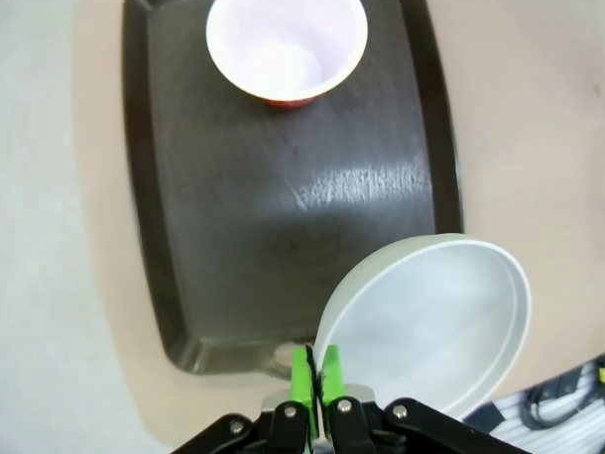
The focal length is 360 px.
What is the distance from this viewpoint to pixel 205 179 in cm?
31.3

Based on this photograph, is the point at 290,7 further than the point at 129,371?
No

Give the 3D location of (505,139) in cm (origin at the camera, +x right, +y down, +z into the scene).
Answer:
(20.6, -8.9, 31.8)

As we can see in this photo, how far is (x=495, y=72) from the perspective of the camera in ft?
1.017

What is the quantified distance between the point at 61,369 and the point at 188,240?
9.46 inches

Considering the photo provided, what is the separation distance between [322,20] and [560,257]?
0.349 meters

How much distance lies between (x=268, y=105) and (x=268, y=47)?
2.10 inches

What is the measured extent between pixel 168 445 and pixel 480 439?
1.292 ft

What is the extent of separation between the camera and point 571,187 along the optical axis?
32.6cm

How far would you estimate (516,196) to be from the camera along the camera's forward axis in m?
0.325

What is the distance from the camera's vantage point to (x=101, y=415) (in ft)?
1.133

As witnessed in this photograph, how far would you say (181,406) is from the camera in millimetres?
341

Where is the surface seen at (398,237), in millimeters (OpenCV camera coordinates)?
(88, 9, 323)

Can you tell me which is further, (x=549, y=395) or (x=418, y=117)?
(x=549, y=395)

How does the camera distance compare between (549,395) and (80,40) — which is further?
(549,395)

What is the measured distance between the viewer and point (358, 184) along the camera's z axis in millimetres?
316

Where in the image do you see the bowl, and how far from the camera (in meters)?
(429, 325), 0.158 meters

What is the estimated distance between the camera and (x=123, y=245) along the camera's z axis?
0.321 metres
